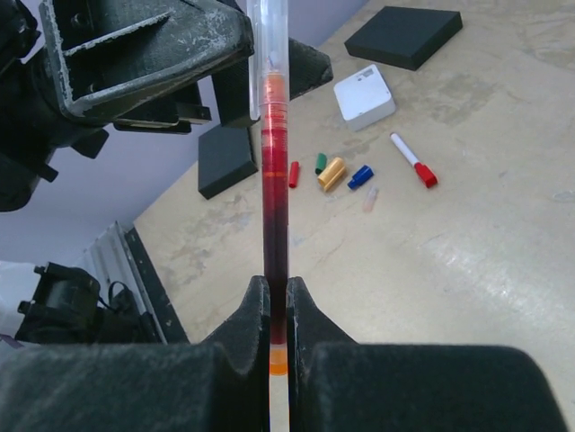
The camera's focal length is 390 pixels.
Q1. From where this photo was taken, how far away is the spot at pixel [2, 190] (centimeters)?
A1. It's 26.8 centimetres away.

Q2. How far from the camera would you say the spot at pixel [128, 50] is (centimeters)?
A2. 15.6 centimetres.

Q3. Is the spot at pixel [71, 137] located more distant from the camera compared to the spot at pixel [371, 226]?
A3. No

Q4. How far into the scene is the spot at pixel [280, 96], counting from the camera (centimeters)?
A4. Roughly 13.2 centimetres.

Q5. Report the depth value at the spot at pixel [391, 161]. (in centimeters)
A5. 47.9 centimetres, roughly.

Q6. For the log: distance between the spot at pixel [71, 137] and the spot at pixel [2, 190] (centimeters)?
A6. Around 6.5 centimetres, point to point.

